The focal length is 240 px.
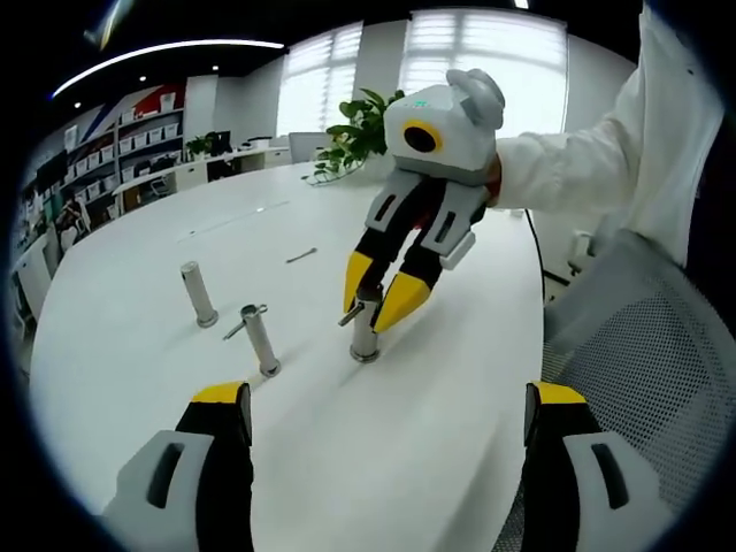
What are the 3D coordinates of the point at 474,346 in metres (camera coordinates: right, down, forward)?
(0.090, 0.066, 0.223)

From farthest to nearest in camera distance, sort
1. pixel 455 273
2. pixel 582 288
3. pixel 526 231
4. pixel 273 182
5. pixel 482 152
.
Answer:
1. pixel 273 182
2. pixel 526 231
3. pixel 455 273
4. pixel 582 288
5. pixel 482 152

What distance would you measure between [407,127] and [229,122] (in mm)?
5757

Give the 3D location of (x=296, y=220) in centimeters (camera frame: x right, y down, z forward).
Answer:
(-17.1, -11.9, 44.7)

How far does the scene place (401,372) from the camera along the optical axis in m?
0.19

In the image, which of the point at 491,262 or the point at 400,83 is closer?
the point at 491,262

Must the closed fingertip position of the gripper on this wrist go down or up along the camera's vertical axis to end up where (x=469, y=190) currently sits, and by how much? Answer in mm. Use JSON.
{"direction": "up", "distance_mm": 126}

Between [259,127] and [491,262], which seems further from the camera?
[259,127]

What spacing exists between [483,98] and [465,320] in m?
0.22

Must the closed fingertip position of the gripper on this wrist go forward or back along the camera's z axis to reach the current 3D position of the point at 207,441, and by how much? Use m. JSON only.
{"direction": "back", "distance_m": 0.065}

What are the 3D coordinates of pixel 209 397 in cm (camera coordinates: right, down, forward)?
(-7.1, 4.8, 7.2)

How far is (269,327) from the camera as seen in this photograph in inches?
8.43

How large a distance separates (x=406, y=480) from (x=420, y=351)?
0.12 metres

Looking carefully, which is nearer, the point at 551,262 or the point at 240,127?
the point at 551,262

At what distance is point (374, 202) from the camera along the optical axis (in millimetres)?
194

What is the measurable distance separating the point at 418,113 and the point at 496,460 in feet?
0.79

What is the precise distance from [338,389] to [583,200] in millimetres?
308

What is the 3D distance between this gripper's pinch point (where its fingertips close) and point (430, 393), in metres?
0.08

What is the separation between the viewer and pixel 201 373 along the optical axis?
0.15m

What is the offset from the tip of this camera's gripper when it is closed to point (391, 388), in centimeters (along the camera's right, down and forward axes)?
(0.3, 2.6, 6.3)

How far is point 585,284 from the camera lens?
0.749 feet

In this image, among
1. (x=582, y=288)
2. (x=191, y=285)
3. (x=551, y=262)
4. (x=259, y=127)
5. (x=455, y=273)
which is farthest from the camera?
(x=259, y=127)

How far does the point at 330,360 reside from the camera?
0.19m

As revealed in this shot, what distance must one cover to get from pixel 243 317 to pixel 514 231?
63.3cm

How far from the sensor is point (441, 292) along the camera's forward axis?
294 mm

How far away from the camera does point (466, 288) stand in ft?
1.02

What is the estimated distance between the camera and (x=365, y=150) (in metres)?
0.71
